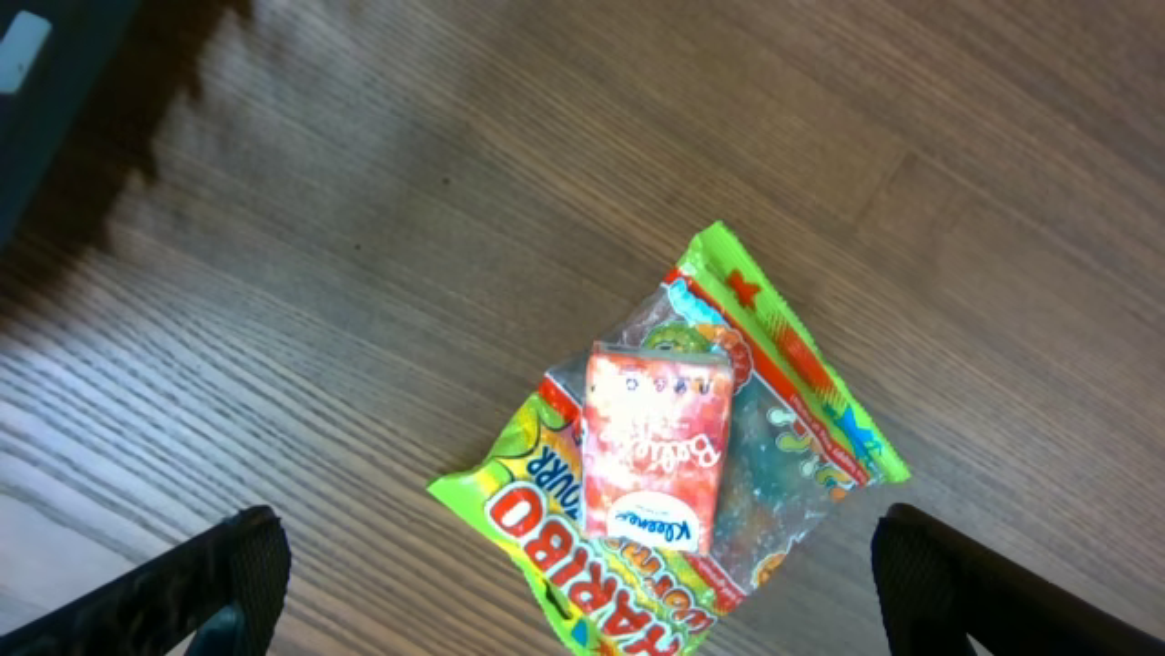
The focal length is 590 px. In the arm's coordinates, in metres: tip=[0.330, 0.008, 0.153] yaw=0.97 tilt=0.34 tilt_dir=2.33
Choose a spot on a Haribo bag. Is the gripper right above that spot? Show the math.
Haribo bag: at (632, 600)
Spot straight below the gripper: (555, 358)
Error right in the picture ≈ 0.033 m
Error up in the picture ≈ -0.099 m
Picture right, in the arm's axes = (cos(yaw), sin(yaw)) = (cos(0.97), sin(0.97)) = (0.565, 0.825)
Picture up, in the arm's axes = (-sin(yaw), cos(yaw)) = (-0.825, 0.565)
Move = error right × picture right + error up × picture up = 0.033 × (0.565, 0.825) + (-0.099) × (-0.825, 0.565) = (0.100, -0.029) m
Target = tip + move = (0.330, 0.008) + (0.100, -0.029) = (0.430, -0.021) m
Length of the move = √(0.100² + (-0.029)²) = 0.104 m
Lined up (within 0.02 m)? 0.104 ≥ 0.02, so no
